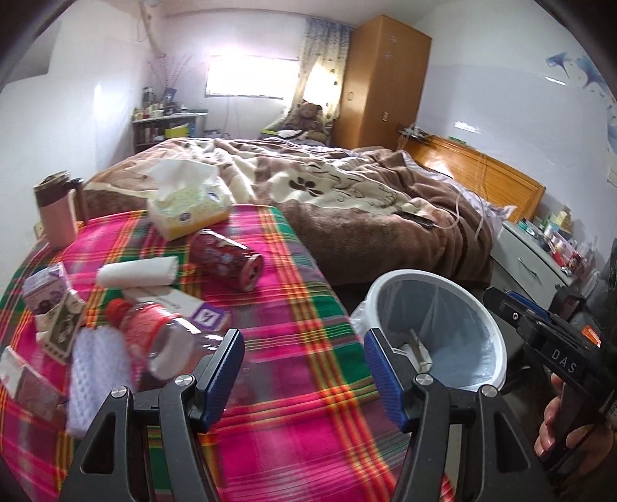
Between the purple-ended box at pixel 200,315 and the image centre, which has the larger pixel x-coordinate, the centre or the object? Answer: the centre
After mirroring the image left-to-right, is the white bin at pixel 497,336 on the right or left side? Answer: left
